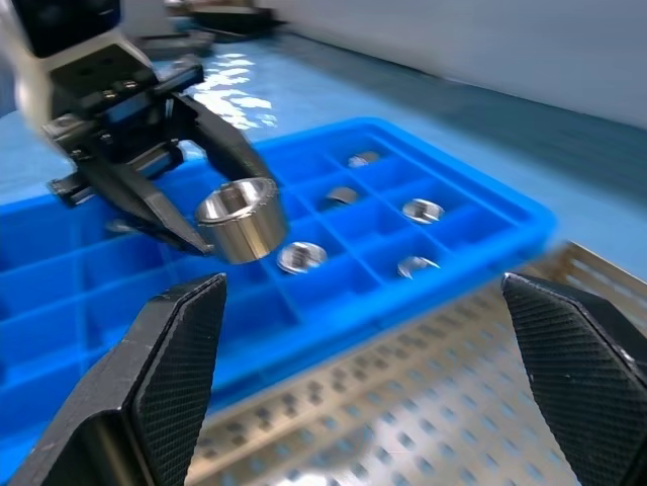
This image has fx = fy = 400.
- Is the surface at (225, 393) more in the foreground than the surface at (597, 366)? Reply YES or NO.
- NO
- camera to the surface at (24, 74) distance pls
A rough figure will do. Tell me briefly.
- I'd estimate 7 inches.
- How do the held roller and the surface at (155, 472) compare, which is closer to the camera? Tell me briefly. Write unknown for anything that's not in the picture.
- It's the surface at (155, 472).
